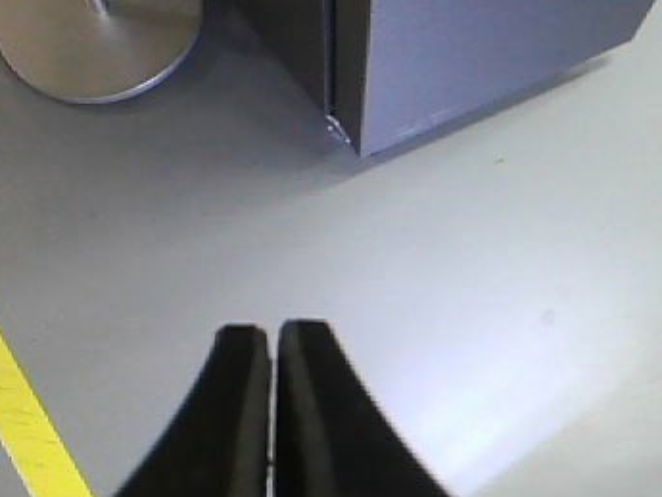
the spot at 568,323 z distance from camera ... 108.4 centimetres.
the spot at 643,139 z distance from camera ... 113.6 centimetres.
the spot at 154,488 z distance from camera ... 7.5 centimetres.
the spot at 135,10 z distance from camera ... 115.3 centimetres.
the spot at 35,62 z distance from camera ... 114.0 centimetres.
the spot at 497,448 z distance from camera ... 105.1 centimetres.
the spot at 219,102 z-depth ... 115.1 centimetres.
